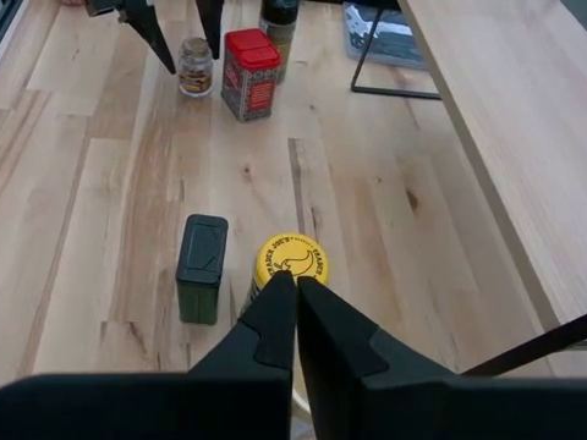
Edge to edge, the dark-lidded jar @ (196,72) spans 37 millimeters.
The longest measurement of the dark-lidded jar @ (196,72) is around 66 millimeters.
From the lens, the dark-lidded jar @ (196,72) is about 468 millimeters away.
